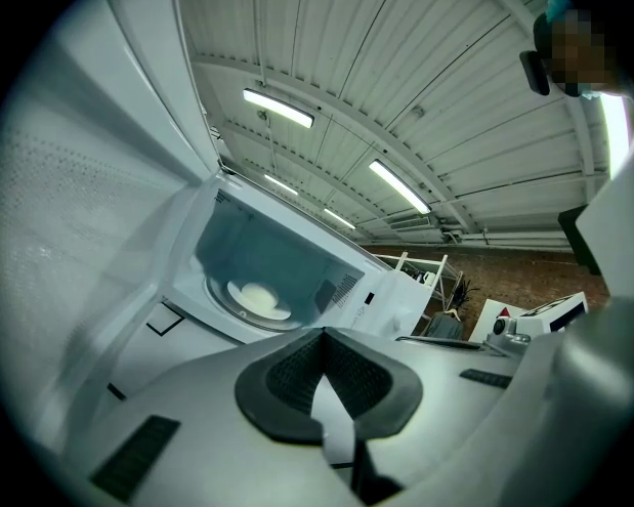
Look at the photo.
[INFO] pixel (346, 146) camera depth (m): 2.3
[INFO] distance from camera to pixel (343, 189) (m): 3.4
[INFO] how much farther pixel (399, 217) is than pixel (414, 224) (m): 0.4
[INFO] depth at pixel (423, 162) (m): 1.7
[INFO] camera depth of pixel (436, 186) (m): 1.8
